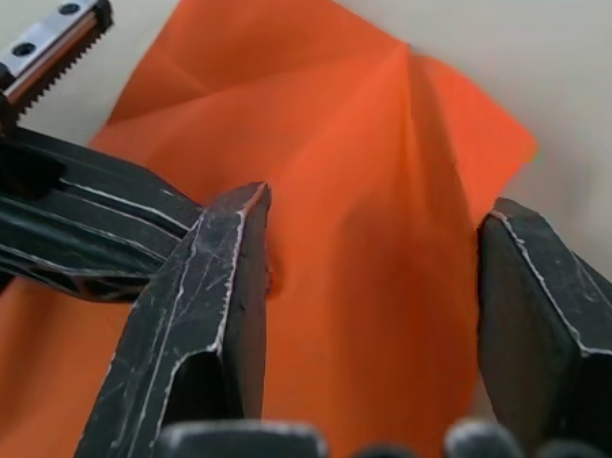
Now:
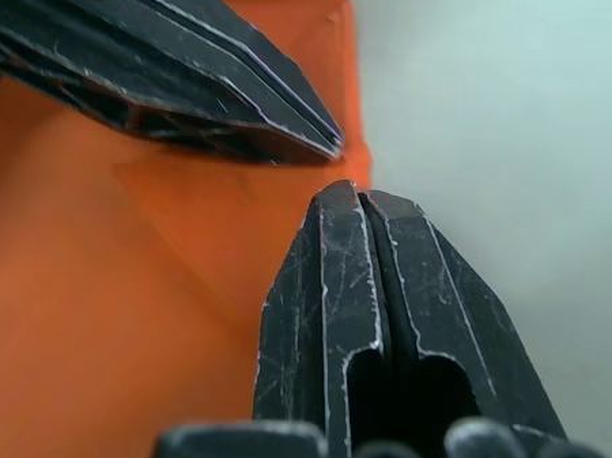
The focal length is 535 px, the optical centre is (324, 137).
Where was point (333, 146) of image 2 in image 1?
moved
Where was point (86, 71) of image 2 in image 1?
moved
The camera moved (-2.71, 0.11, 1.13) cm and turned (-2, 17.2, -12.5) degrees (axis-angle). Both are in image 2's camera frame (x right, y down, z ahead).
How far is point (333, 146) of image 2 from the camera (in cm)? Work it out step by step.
In image 1: it moved, so can't triangulate
Depth ≈ 10.7 cm
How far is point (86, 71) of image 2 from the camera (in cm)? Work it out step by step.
In image 1: it moved, so can't triangulate
Depth ≈ 9.0 cm
